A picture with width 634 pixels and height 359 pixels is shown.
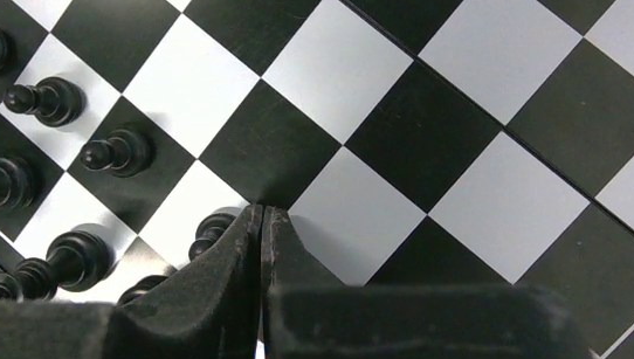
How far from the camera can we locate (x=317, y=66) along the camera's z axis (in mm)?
148

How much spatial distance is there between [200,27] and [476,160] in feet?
0.295

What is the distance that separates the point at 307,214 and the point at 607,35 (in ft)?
0.317

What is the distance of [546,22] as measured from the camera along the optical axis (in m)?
0.142

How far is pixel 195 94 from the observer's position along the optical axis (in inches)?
5.98

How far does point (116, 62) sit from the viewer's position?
0.153m

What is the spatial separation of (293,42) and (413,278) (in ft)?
0.256

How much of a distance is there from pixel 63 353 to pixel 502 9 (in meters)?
0.142

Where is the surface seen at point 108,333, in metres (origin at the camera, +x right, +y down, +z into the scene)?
(-0.014, 0.011, 0.034)

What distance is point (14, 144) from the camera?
159 millimetres

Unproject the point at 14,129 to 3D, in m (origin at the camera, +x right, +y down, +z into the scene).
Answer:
(-0.099, -0.016, 0.158)

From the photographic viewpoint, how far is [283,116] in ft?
0.493

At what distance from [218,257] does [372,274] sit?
62 millimetres

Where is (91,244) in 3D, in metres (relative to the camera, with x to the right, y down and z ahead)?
(-0.071, 0.020, 0.155)

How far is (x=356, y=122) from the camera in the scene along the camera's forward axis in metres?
0.149

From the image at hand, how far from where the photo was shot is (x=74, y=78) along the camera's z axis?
6.09 inches

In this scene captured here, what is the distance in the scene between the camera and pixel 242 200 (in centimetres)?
15.4

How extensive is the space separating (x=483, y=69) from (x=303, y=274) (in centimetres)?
8.4
